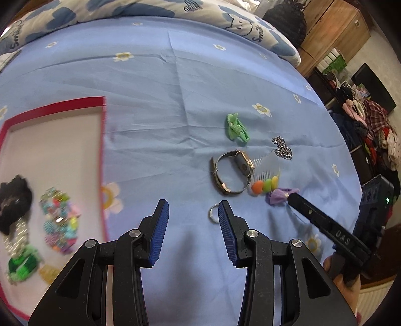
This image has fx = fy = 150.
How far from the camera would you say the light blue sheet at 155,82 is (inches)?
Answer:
The light blue sheet at 155,82 has a depth from the camera of 9.5 in.
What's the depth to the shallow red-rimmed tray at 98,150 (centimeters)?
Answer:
The shallow red-rimmed tray at 98,150 is at a depth of 16.3 cm.
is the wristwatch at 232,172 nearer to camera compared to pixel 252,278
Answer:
no
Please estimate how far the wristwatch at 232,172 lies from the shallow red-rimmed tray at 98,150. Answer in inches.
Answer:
The distance of the wristwatch at 232,172 from the shallow red-rimmed tray at 98,150 is about 7.0 in.
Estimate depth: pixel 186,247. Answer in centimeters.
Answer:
From where the picture was taken, pixel 186,247 is about 14.7 cm away.
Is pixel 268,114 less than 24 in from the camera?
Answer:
yes
